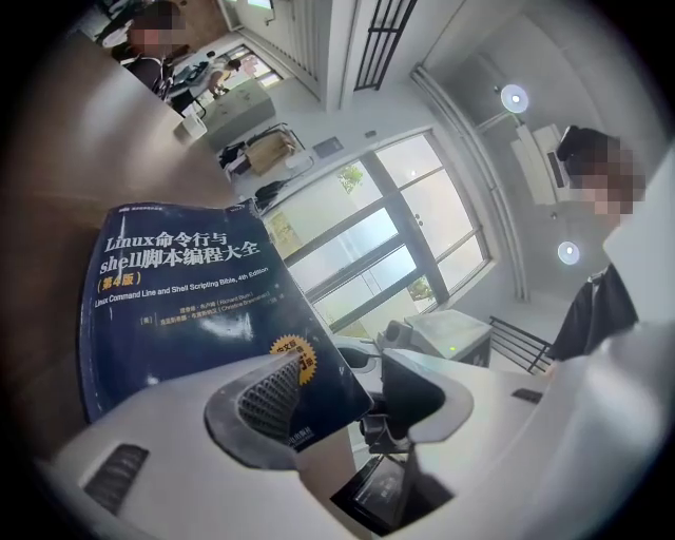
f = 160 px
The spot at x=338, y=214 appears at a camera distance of 2.81 m.
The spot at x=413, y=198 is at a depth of 2.89 m.
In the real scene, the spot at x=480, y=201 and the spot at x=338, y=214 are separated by 3.26 m, point to point.
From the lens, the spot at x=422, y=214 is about 2.96 m away.
